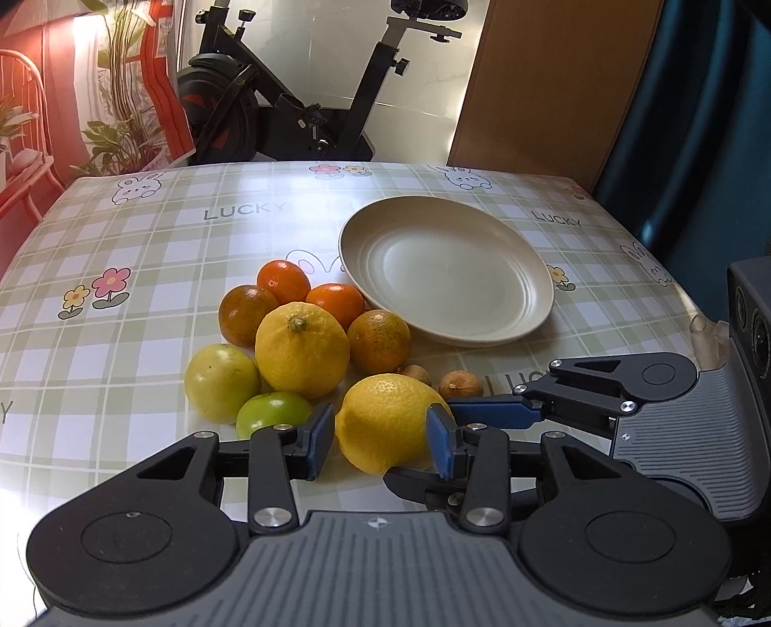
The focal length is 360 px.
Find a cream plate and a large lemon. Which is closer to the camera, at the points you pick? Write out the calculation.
Cream plate: pixel (461, 277), depth ≈ 31.6 cm
Large lemon: pixel (301, 347), depth ≈ 17.6 cm
Depths: 17.6 < 31.6
Closer: large lemon
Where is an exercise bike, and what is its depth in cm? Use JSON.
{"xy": [231, 127], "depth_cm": 98.1}
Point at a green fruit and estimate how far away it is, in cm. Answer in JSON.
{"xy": [220, 377], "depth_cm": 17.6}
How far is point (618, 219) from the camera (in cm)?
58.1
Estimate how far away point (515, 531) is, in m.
0.06
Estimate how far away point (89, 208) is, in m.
0.32
